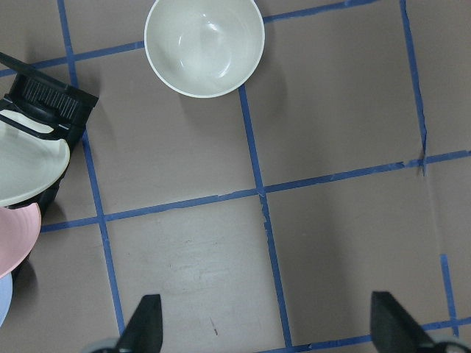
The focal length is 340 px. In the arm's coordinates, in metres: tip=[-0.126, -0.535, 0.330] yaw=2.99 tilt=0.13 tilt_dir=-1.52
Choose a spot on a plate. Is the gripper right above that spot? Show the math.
Plate: pixel (33, 162)
Where the gripper would land: (254, 220)
Error right in the image ~ -0.289 m
Error up in the image ~ 0.086 m
Image right, in the arm's axes = (cos(yaw), sin(yaw)) = (cos(2.99), sin(2.99)) = (-0.989, 0.151)
Image up, in the arm's axes = (-sin(yaw), cos(yaw)) = (-0.151, -0.989)
Move = error right * image right + error up * image up = -0.289 * (-0.989, 0.151) + 0.086 * (-0.151, -0.989) = (0.273, -0.129) m
New position = tip + move = (-0.126, -0.535) + (0.273, -0.129) = (0.147, -0.664) m
Distance to move = sqrt(0.273**2 + (-0.129)**2) = 0.302 m
Lined up (within 0.02 m)? 0.302 >= 0.02, so no
